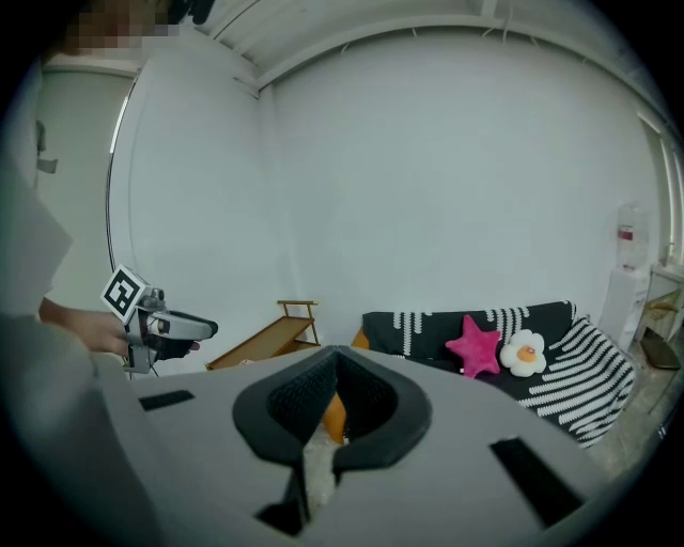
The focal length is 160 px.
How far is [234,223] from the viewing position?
912 millimetres

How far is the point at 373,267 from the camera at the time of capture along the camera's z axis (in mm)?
1025

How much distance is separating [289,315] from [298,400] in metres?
1.24

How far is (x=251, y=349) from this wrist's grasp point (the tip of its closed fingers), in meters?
0.95

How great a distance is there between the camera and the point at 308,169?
104.6 cm

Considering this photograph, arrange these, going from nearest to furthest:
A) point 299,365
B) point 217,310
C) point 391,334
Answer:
point 299,365 → point 217,310 → point 391,334

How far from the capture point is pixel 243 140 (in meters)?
0.92

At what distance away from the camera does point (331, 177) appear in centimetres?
100.3

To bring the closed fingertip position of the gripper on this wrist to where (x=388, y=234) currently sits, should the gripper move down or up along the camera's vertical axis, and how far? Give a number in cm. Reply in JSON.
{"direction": "up", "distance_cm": 26.7}

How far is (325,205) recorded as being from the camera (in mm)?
1057

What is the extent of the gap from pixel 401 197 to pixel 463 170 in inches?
16.14

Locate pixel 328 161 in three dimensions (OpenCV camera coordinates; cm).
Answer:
(-8.5, -73.9, 98.7)

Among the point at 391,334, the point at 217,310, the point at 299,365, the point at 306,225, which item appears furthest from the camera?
the point at 306,225

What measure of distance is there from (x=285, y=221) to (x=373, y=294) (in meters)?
0.85

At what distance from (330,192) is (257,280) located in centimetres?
78.6

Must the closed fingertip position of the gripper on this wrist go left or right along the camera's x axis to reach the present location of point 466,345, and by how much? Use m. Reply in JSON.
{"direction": "right", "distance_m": 0.689}

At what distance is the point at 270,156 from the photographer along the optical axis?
3.545 feet

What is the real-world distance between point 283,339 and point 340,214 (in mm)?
859

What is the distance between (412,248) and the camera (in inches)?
36.04

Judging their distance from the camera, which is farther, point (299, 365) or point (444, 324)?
point (444, 324)

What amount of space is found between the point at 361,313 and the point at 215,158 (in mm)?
1439

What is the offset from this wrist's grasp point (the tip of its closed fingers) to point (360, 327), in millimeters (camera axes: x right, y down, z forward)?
(151, 371, 1034)

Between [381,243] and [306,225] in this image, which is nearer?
[381,243]

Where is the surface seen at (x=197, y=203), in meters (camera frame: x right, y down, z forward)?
(-0.800, -0.368, 0.686)

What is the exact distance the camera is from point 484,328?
751 millimetres

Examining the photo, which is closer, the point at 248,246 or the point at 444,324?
the point at 444,324

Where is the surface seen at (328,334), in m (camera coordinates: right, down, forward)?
(-0.101, 0.531, 1.257)
